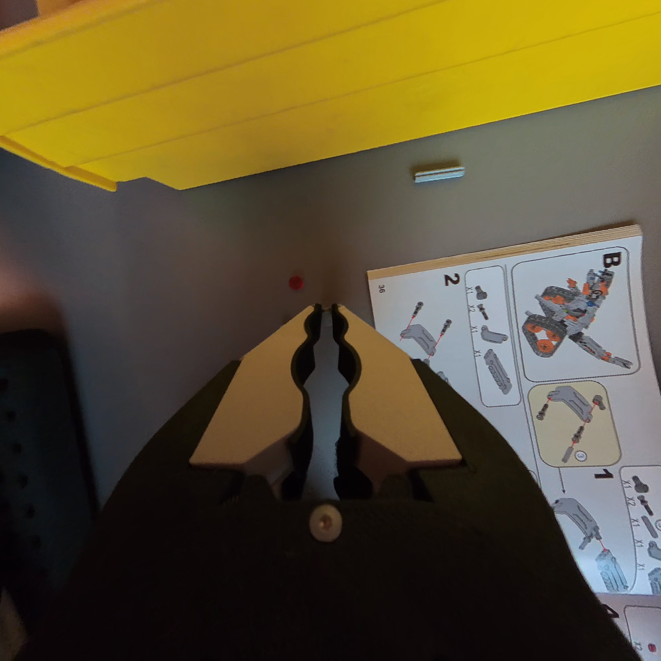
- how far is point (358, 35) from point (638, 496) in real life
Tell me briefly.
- The vector from point (638, 496) to point (358, 35) has a length of 20.7 centimeters.
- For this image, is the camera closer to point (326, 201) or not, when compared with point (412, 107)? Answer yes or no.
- No
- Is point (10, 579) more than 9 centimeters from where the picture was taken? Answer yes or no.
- Yes
